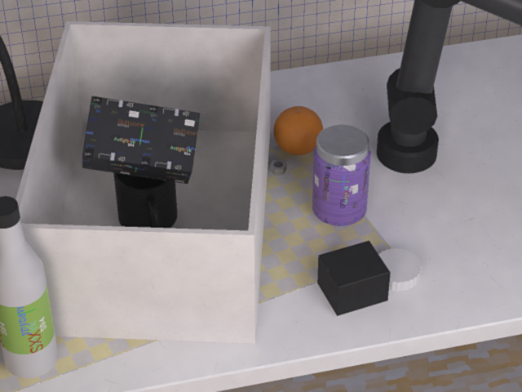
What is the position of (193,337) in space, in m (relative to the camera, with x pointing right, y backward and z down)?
(-0.076, -1.461, 0.160)

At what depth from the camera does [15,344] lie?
4.553 ft

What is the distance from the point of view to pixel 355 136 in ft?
5.09

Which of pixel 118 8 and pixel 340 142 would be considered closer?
pixel 340 142

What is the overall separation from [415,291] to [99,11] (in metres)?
0.67

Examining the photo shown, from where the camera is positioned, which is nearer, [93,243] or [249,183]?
[93,243]

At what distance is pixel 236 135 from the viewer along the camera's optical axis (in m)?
1.73

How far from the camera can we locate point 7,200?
4.260 ft

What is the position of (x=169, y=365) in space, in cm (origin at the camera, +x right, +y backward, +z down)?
(-10.2, -143.9, 18.9)

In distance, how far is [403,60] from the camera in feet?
5.23

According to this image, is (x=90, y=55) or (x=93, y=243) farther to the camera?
(x=90, y=55)

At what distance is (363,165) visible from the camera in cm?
154.3

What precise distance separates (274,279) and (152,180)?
0.691ft

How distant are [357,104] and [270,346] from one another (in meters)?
0.46

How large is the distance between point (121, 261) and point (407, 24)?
827mm

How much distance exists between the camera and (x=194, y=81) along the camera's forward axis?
5.527 ft

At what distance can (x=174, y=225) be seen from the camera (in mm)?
1601

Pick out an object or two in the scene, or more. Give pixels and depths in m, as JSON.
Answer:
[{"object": "box", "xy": [140, 140], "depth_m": 1.496}, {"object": "jar", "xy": [341, 175], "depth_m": 1.540}]
